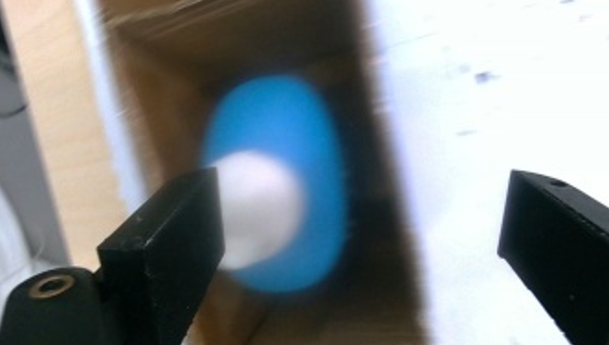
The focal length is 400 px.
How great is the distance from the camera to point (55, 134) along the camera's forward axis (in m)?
0.373

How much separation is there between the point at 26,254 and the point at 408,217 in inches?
47.92

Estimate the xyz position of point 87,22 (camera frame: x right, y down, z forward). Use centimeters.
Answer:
(-18.7, -12.9, 34.9)

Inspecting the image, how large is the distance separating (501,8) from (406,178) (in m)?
0.138

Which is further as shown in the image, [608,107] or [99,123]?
[99,123]

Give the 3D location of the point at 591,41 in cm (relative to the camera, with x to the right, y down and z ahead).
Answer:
(19.8, -9.1, 26.5)

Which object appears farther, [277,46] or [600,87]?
[600,87]

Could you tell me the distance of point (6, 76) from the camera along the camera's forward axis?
1146 mm

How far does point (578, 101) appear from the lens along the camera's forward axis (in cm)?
26.8

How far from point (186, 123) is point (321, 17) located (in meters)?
0.085

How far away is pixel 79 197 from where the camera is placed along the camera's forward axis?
370mm

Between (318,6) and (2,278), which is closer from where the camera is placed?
(318,6)

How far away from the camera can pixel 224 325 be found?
7.30 inches

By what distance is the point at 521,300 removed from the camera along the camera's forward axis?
0.281 metres

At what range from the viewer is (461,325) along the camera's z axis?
29.0cm

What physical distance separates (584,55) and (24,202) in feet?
4.432

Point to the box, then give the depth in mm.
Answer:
(237, 33), 190 mm

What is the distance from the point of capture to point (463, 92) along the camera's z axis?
282mm
